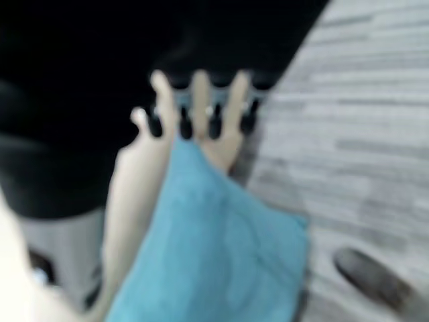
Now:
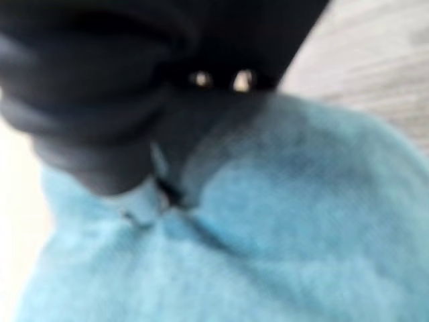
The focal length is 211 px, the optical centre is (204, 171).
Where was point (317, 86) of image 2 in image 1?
[278, 150]
